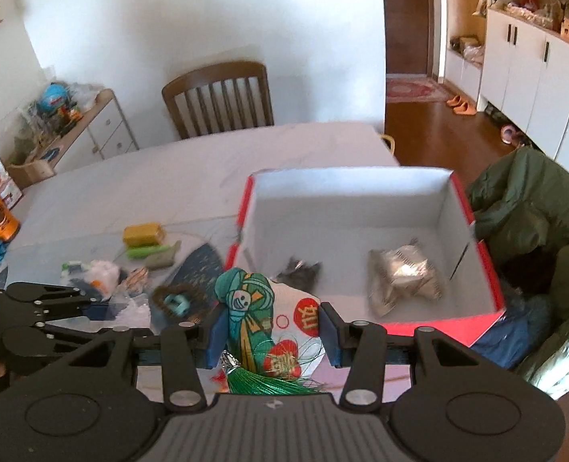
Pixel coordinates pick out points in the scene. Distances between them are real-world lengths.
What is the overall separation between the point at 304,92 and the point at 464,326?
127.3 cm

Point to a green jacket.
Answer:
(537, 220)

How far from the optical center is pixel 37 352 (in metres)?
0.145

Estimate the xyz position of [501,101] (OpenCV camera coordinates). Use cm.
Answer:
(167.6, -100.3, 170.1)

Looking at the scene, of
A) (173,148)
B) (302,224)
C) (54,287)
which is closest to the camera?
(54,287)

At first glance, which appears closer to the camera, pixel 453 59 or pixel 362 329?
pixel 362 329

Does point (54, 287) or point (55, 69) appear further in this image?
point (55, 69)

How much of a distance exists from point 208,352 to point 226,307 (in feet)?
0.142

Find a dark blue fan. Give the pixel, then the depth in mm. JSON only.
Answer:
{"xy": [196, 264], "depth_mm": 443}

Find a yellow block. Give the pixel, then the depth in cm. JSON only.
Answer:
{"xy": [144, 234], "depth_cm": 45.9}

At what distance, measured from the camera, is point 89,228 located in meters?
0.545

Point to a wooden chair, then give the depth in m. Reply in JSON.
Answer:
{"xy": [220, 99], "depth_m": 1.190}

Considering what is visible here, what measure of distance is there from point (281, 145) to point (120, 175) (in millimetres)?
404

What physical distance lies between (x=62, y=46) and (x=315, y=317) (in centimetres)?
160.5

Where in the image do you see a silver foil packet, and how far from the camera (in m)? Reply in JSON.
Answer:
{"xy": [401, 280], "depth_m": 0.333}

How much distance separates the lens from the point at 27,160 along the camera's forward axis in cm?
81.7

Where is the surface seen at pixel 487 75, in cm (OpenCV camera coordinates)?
(163.6, -124.7, 175.2)

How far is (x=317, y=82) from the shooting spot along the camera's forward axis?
1.241m

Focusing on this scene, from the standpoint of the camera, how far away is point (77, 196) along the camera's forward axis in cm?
63.8

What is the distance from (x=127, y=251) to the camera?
0.484 meters

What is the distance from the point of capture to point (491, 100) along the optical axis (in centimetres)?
182.5

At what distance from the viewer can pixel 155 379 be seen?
323 millimetres
